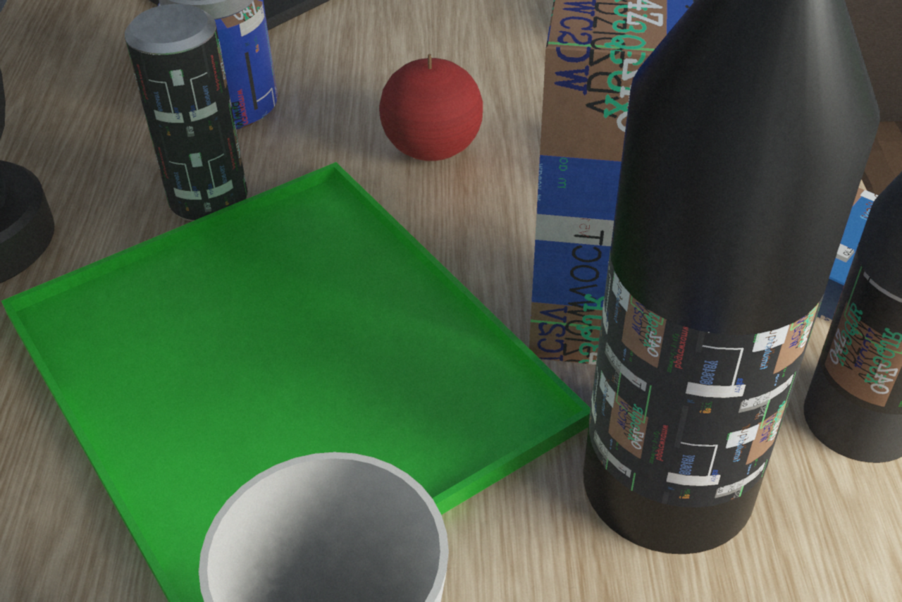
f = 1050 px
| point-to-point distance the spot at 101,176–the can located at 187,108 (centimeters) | 13.8 |
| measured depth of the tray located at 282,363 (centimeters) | 60.1 |
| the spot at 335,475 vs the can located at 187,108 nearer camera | spot at 335,475 |
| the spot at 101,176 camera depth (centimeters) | 73.2 |
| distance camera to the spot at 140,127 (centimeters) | 77.3 |
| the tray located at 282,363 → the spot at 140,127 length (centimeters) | 27.1 |
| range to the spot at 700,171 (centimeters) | 35.8 |
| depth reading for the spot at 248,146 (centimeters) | 75.4 |
